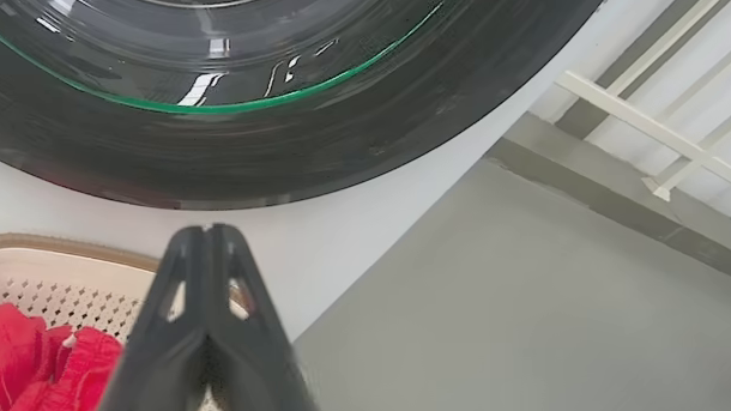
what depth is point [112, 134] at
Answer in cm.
35.5 centimeters

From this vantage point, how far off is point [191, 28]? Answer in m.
0.352 meters

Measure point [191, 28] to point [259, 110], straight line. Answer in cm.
6.9 centimeters

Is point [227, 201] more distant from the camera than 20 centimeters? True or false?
true

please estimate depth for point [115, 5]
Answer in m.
0.330 meters

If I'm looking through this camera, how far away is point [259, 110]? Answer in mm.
371 millimeters

